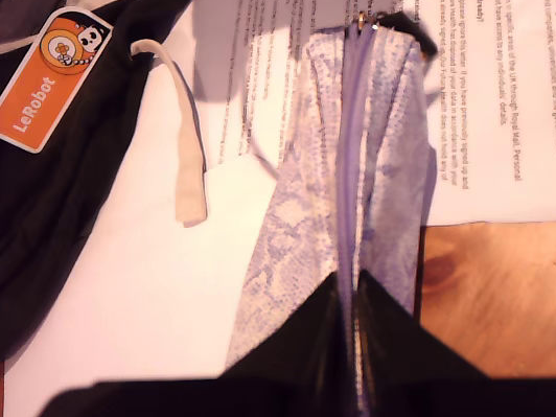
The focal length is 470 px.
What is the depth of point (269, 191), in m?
0.243
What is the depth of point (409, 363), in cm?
8.3
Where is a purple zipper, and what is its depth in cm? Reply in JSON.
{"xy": [352, 136], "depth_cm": 13.4}
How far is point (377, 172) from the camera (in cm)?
13.6
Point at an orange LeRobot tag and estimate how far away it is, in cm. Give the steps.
Pixel: (49, 78)
Endpoints: (9, 141), (90, 11)
Span in the image = √((90 - 9)² + (141 - 11)²) = 153 px
Real span ≈ 10.0 cm
Depth = focal length × real span / span in the image = 470 × 10.0 / 153 = 30.7 cm
